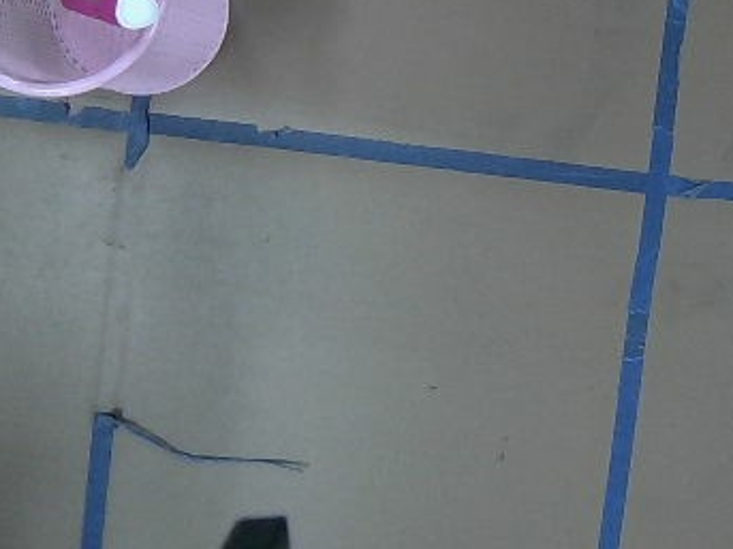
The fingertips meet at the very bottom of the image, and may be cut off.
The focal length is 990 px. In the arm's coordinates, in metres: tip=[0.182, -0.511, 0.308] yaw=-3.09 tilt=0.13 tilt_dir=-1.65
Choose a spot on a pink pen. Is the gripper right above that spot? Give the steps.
Pink pen: at (131, 7)
Going straight down, the gripper lands at: (531, 311)
Offset right in the picture ≈ -0.139 m
Offset up in the picture ≈ 0.124 m
Picture right, in the arm's axes = (cos(yaw), sin(yaw)) = (cos(-3.09), sin(-3.09)) = (-0.999, -0.052)
Picture up, in the arm's axes = (-sin(yaw), cos(yaw)) = (0.052, -0.999)
Move = offset right × picture right + offset up × picture up = -0.139 × (-0.999, -0.052) + 0.124 × (0.052, -0.999) = (0.145, -0.117) m
New position = tip + move = (0.182, -0.511) + (0.145, -0.117) = (0.327, -0.628) m
Distance to move = √(0.145² + (-0.117)²) = 0.186 m
Lined up (within 0.02 m)? 0.186 ≥ 0.02, so no
